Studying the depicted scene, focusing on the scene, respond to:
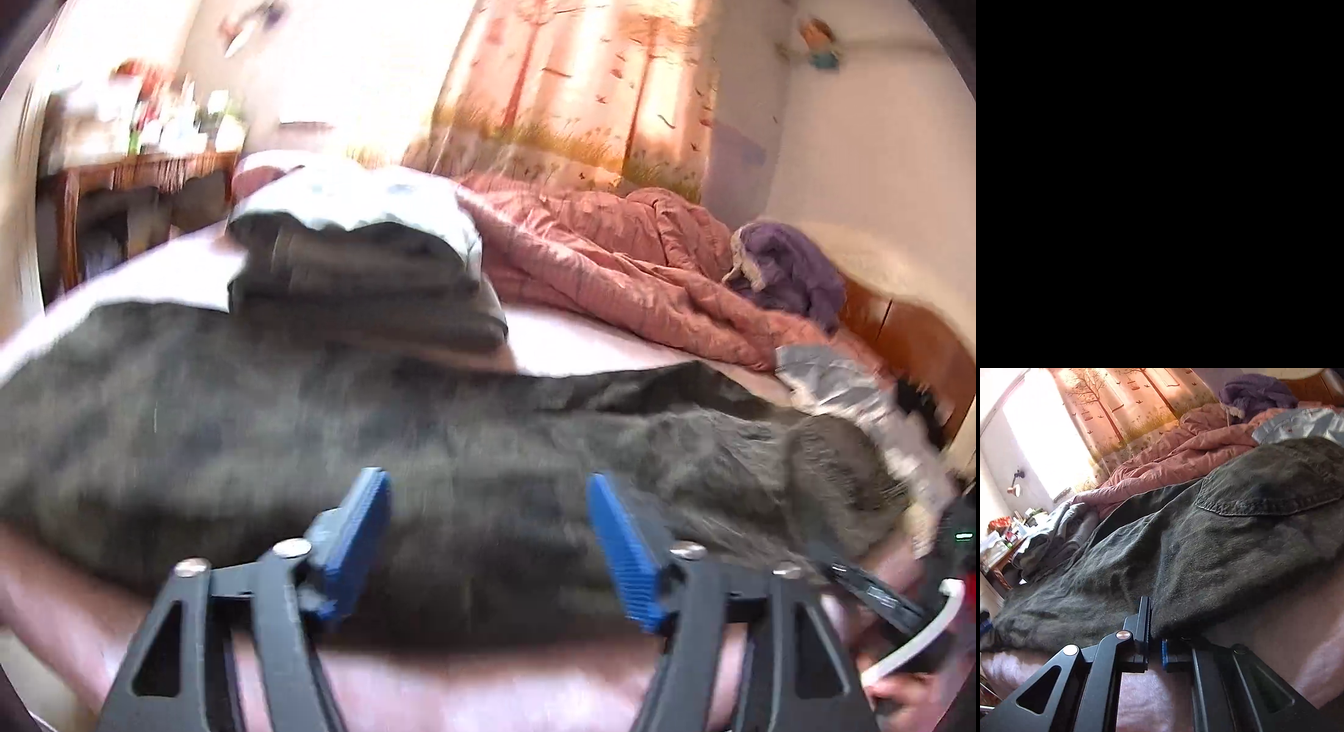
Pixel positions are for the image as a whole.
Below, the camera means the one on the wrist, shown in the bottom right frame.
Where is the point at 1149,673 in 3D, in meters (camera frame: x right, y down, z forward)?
(-0.007, 0.075, 0.086)

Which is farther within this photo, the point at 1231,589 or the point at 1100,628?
the point at 1100,628

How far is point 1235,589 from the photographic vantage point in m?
0.082

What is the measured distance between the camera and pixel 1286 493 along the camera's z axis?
0.107 m

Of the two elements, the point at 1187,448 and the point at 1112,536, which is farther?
the point at 1187,448

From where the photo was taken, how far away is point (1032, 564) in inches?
16.57

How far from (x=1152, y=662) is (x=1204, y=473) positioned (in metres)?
0.473

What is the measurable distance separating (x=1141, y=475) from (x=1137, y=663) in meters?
0.606

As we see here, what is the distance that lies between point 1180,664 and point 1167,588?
0.055 m

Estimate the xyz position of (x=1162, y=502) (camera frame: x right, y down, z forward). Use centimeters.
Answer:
(0.2, -7.5, 26.5)

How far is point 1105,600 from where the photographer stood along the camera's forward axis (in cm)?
15.3

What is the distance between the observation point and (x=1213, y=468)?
433 millimetres

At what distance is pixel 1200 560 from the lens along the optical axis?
0.110 meters

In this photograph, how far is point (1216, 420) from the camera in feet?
2.148

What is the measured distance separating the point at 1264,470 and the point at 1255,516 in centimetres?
6.0

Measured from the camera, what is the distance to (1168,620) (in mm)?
88

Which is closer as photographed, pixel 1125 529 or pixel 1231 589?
pixel 1231 589
